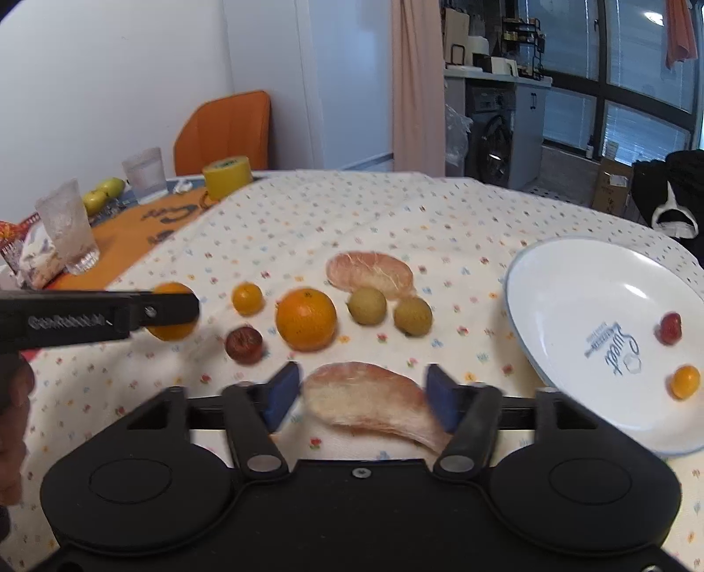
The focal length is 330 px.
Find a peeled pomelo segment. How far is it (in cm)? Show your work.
Position in the image: (350, 271)
Endpoints: (326, 265), (412, 281)
Span in the image = sqrt((412 - 326)**2 + (281 - 265)**2) = 87 px
Actual span ~ 7.3 cm
Distance = focal length * actual span / span in the image = 330 * 7.3 / 87 = 27.7 cm
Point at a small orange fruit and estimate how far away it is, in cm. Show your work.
Position in the image: (306, 316)
Endpoints: (306, 287), (306, 351)
Span in the image = 351 - 287 = 64 px
Actual span ~ 4.2 cm
Distance = focal length * actual span / span in the image = 330 * 4.2 / 64 = 21.7 cm
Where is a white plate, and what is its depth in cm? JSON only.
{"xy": [588, 304], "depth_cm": 22.0}
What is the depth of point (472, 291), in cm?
25.6
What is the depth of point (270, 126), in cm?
101.9
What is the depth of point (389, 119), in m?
1.065
